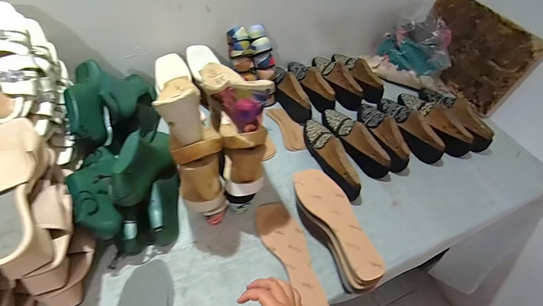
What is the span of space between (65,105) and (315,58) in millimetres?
741

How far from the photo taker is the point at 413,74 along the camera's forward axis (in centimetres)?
90.4

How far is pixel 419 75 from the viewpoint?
920 millimetres

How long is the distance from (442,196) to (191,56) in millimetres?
726

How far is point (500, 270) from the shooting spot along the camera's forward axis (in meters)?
0.924

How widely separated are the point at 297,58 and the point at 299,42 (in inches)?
2.25

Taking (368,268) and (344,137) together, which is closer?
(368,268)

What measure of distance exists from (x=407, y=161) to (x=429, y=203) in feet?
0.371

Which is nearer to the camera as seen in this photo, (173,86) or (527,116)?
(173,86)

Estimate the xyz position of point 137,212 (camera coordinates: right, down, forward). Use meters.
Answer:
(-0.250, 0.112, 0.551)

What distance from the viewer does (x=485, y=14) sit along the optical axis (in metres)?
0.780

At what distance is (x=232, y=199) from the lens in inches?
22.83

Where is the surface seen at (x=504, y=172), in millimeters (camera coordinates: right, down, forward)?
(605, 50, 767)

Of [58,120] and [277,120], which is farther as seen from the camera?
[277,120]

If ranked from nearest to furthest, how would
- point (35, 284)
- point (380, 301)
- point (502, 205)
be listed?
1. point (35, 284)
2. point (502, 205)
3. point (380, 301)

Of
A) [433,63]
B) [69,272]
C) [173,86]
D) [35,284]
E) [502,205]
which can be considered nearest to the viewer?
[35,284]

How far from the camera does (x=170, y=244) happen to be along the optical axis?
0.603 meters

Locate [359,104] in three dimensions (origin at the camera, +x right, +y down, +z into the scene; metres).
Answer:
(0.262, -0.143, 0.880)

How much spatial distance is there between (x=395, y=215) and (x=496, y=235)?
342 millimetres

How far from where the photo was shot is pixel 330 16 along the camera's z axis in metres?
0.957

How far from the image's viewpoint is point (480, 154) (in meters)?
0.807

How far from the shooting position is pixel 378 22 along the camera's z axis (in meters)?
0.936

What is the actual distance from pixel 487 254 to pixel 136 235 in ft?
3.140
